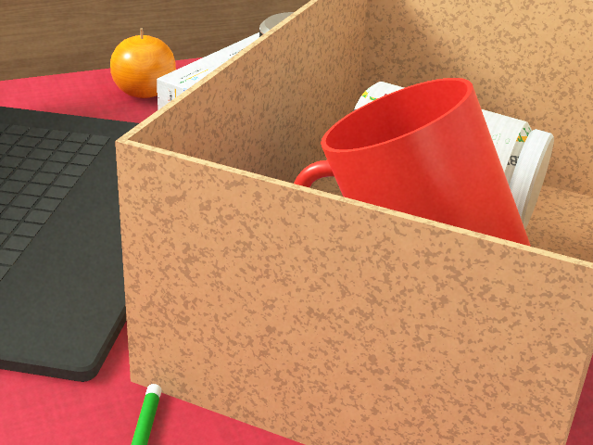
Estimate how far from the lens the surface at <445, 296> is. Round it.
Answer: 19 inches
is the surface at <519, 178> more distant from the lens than the surface at <106, 70>
Reply YES or NO.
Answer: NO
What's the range from the camera to the surface at <62, 115>? Round it.
Answer: 35 inches
